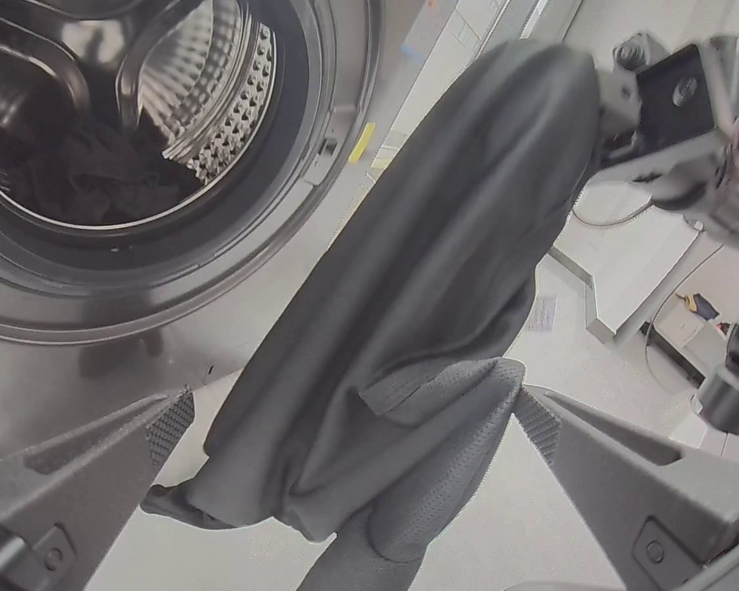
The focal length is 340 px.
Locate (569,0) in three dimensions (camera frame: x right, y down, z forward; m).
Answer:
(1.308, -1.737, 1.426)

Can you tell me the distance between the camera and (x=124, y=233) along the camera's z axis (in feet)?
1.011

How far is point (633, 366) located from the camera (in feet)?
5.204

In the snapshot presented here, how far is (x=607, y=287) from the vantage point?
69.63 inches

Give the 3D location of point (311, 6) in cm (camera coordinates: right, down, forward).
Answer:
(-4.4, -22.8, 20.6)

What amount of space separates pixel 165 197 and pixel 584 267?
2.635 meters

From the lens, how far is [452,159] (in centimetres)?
12.1

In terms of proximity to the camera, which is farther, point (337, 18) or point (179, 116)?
point (179, 116)

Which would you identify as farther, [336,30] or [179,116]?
[179,116]

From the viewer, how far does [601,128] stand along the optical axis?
0.411 feet

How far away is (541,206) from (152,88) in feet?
1.801

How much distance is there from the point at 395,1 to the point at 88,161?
1.164 feet

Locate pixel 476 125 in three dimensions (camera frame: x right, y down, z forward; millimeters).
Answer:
(43, -65, 119)

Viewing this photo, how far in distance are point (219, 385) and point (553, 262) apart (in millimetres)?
2366

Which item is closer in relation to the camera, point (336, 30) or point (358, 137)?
point (336, 30)

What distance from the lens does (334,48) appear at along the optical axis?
0.262m

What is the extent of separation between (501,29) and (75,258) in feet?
7.131

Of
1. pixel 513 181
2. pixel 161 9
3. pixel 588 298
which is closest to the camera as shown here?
pixel 513 181

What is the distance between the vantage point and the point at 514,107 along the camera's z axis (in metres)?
0.116

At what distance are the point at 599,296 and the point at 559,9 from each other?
5.782 feet

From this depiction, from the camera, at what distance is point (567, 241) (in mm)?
2293

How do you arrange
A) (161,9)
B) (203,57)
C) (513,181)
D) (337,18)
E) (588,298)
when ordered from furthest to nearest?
1. (588,298)
2. (203,57)
3. (161,9)
4. (337,18)
5. (513,181)

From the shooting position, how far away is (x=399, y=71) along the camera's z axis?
13.24 inches
